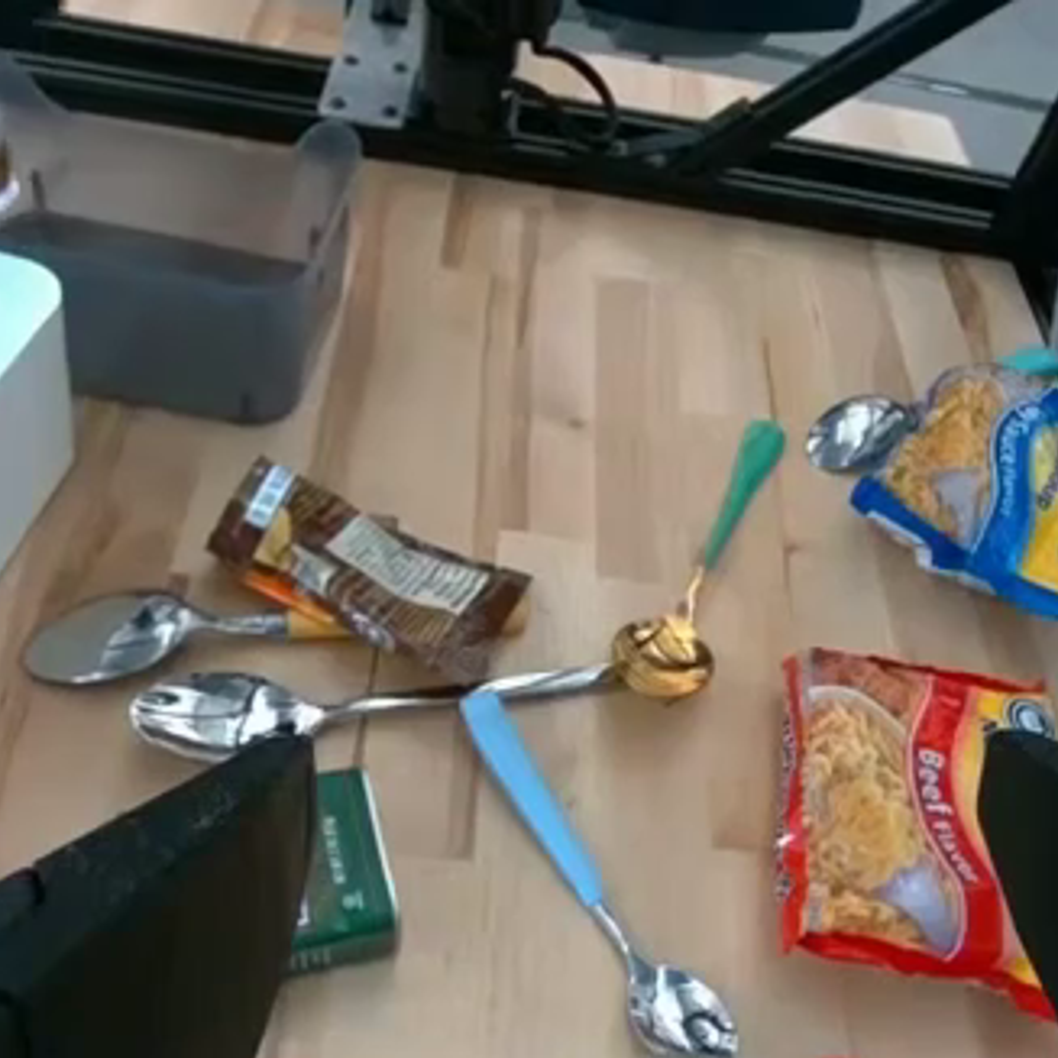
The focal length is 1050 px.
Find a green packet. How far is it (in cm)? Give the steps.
Pixel: (351, 901)
Edges: (341, 963), (368, 783)
Apparent size = sqrt((368 - 341)**2 + (963 - 783)**2) = 182 px
Actual size ~ 5.6 cm
Distance from the camera = focal length * actual size / apparent size = 1050 * 5.6 / 182 = 32.3 cm
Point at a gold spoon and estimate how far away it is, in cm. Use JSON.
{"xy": [661, 651], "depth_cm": 42.0}
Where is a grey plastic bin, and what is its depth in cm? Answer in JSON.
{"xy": [186, 224], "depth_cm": 55.8}
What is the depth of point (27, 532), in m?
0.421
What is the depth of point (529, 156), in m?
0.630
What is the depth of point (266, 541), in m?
0.407
